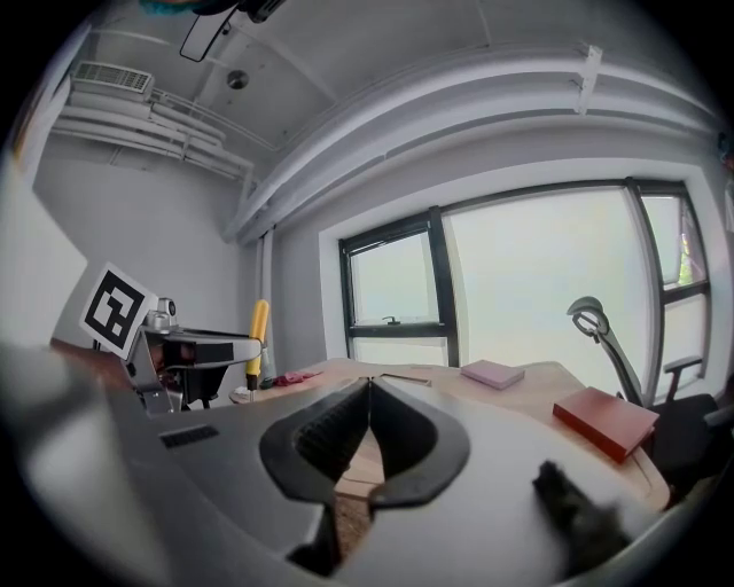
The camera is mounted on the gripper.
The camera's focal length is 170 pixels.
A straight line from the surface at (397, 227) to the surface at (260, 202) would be 114 cm long.
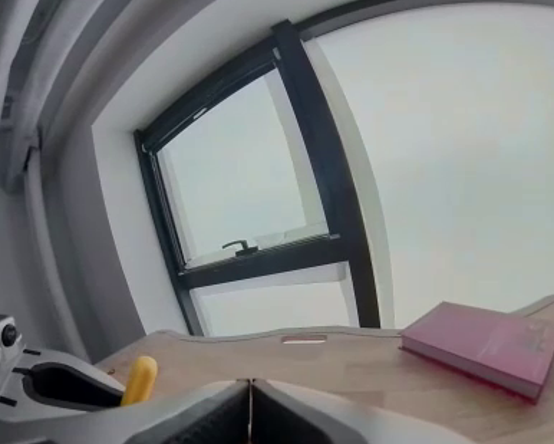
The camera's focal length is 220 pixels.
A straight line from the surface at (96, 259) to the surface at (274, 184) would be 101 cm long.
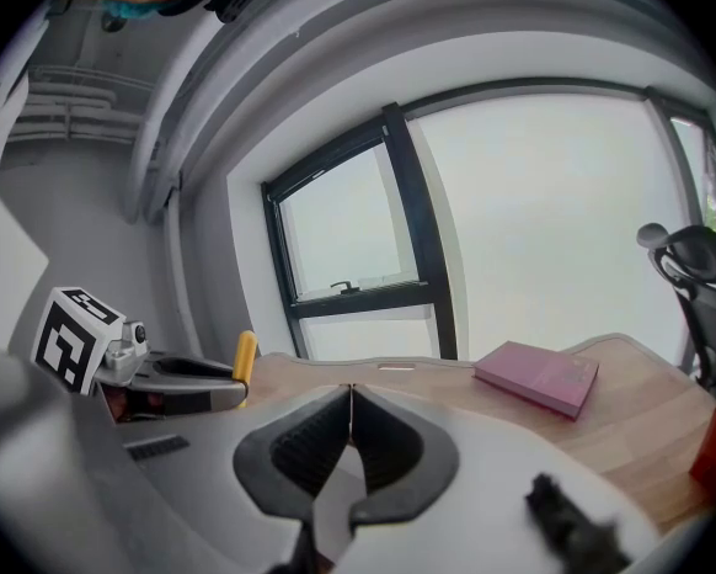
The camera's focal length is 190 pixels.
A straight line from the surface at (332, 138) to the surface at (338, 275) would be 78 cm long.
